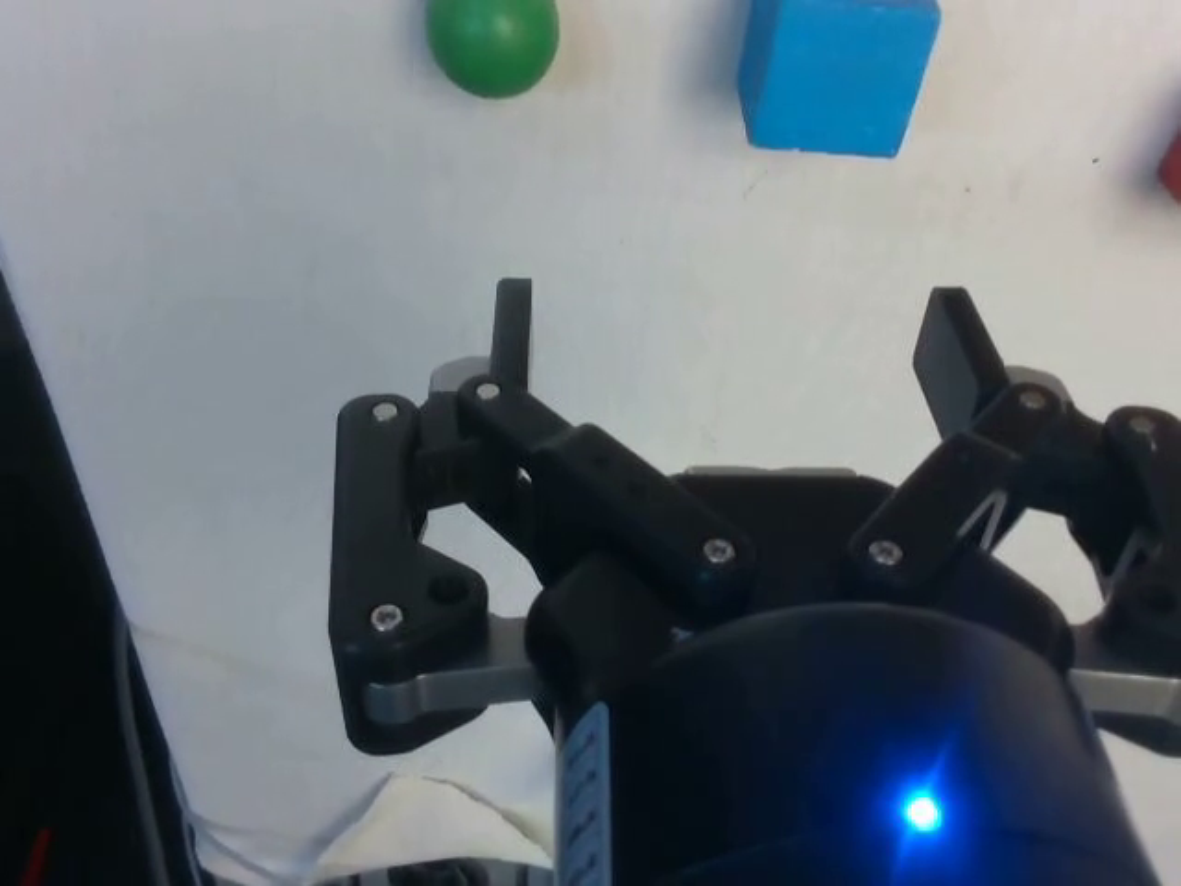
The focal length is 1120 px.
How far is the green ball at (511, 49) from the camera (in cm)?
35.9
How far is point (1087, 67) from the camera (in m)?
0.403
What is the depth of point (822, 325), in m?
0.478
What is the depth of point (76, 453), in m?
0.533
